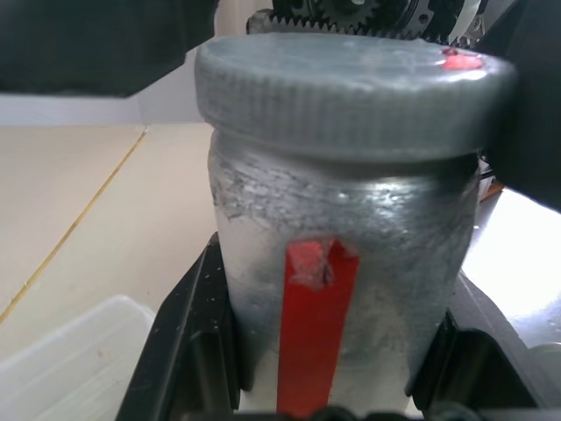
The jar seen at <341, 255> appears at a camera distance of 53 mm.
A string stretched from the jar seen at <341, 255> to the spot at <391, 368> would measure 25 mm.
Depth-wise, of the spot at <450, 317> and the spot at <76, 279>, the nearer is the spot at <450, 317>.
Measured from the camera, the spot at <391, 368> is 61 mm away.
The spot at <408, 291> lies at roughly 55 mm from the camera.
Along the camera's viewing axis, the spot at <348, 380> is 61 mm out.
